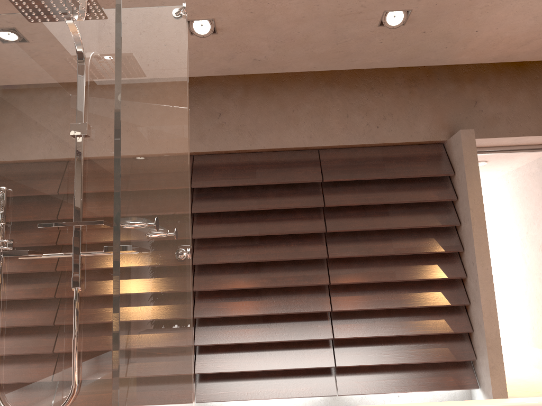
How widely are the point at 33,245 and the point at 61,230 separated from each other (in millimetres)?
126

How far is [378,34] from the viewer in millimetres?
2975

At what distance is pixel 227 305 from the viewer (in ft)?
11.1

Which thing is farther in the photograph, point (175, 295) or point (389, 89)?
point (389, 89)

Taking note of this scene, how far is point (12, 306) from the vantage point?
6.06 feet

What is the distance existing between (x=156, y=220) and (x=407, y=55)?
256 centimetres

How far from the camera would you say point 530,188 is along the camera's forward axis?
3.84m

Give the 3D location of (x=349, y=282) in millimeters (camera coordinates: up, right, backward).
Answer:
(-566, 562, -3356)

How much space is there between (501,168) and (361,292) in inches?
63.8

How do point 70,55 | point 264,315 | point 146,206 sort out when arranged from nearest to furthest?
point 146,206 → point 70,55 → point 264,315

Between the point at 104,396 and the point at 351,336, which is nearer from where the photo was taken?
the point at 104,396

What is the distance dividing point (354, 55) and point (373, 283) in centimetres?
163

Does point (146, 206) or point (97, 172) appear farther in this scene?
point (97, 172)

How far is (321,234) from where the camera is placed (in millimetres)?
3513

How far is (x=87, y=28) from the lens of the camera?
2047 millimetres

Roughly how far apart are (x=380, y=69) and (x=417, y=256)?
4.89 feet

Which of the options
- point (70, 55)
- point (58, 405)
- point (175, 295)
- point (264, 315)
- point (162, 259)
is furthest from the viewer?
point (264, 315)

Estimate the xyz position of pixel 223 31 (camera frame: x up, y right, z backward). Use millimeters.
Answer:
(1042, -288, -2857)

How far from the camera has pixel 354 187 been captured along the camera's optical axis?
3549 mm

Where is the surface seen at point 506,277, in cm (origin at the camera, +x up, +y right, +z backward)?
(-59, 187, -372)

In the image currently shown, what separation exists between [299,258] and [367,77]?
60.2 inches

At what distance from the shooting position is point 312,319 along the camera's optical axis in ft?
11.1

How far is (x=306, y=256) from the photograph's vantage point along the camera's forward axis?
339 cm
